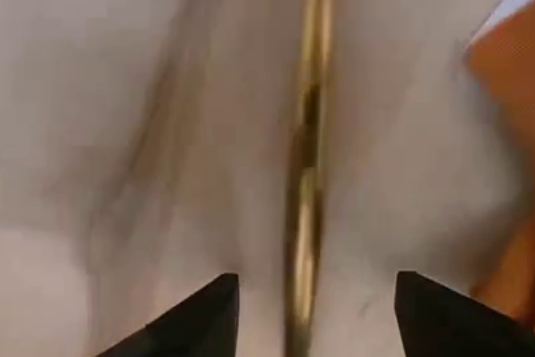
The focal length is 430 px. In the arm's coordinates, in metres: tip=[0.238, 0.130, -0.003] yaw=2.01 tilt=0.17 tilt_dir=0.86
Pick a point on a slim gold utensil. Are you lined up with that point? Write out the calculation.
Slim gold utensil: pixel (306, 229)
Spot straight below the gripper: (320, 291)
Error right in the image: about -0.004 m
Error up in the image: about 0.019 m
Image right, in the arm's axes = (cos(yaw), sin(yaw)) = (cos(2.01), sin(2.01)) = (-0.425, 0.905)
Image up, in the arm's axes = (-sin(yaw), cos(yaw)) = (-0.905, -0.425)
Move = error right * image right + error up * image up = -0.004 * (-0.425, 0.905) + 0.019 * (-0.905, -0.425) = (-0.015, -0.012) m
New position = tip + move = (0.238, 0.130) + (-0.015, -0.012) = (0.223, 0.118) m
Length of the move = sqrt((-0.015)^2 + (-0.012)^2) = 0.019 m
Lined up (within 0.02 m)? 0.019 < 0.02, so yes
